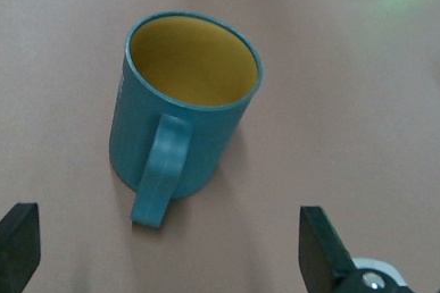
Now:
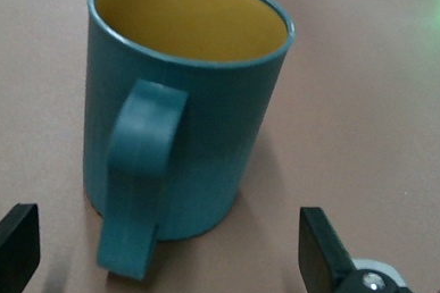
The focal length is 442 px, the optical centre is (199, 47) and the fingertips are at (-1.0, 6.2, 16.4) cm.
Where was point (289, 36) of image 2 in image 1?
[259, 78]
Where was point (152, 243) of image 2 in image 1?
[167, 207]
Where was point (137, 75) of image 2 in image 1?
[161, 111]
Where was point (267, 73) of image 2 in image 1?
[243, 108]
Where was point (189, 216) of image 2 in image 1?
[186, 184]
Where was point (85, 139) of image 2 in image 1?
[113, 128]
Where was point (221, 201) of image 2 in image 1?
[206, 173]
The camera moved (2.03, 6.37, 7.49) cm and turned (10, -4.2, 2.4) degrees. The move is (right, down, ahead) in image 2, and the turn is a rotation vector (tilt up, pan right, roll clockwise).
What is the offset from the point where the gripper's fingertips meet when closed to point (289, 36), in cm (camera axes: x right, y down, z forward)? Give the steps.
Match in image 1: (259, 78)
Lens distortion: small
Corrected for the turn = (259, 78) rotated by (-10, 4.2, -2.4) degrees = (298, 155)
Parallax in y = 155 - 36 = 119 px
Pixels from centre = 155 - 47 = 108 px
Depth = (focal length · move down - pixels from centre · move ahead) / parallax = (442 · 6.37 - 108 · 7.49) / 119 = (2815.54 - 808.92) / 119 = 2006.62 / 119 = 16.9 cm
Right of the camera = (x - centre x) · depth / focal length = (289 - 199) · 16.9 / 442 = 3.4 cm
Down from the camera = (y - centre y) · depth / focal length = (36 - 47) · 16.9 / 442 = -0.4 cm
From the fingertips = (right, down, depth) - fingertips = (3.4, -0.4, 16.9) - (-1.0, 6.2, 16.4) = (4.4, -6.6, 0.5) cm
Between the fingers? no
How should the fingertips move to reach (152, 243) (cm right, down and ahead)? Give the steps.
Match in image 1: (167, 207)
Lens distortion: small
Corrected for the turn = (167, 207) rotated by (-10, 4.2, -2.4) degrees = (207, 301)
Parallax in y = 301 - 243 = 58 px
Pixels from centre = 301 - 47 = 254 px
Depth = (focal length · move down - pixels from centre · move ahead) / parallax = (442 · 6.37 - 254 · 7.49) / 58 = (2815.54 - 1902.46) / 58 = 913.08 / 58 = 15.7 cm
Right of the camera = (x - centre x) · depth / focal length = (152 - 199) · 15.7 / 442 = -1.7 cm
Down from the camera = (y - centre y) · depth / focal length = (243 - 47) · 15.7 / 442 = 7.0 cm
From the fingertips = (right, down, depth) - fingertips = (-1.7, 7.0, 15.7) - (-1.0, 6.2, 16.4) = (-0.7, 0.8, -0.7) cm
Between the fingers? yes
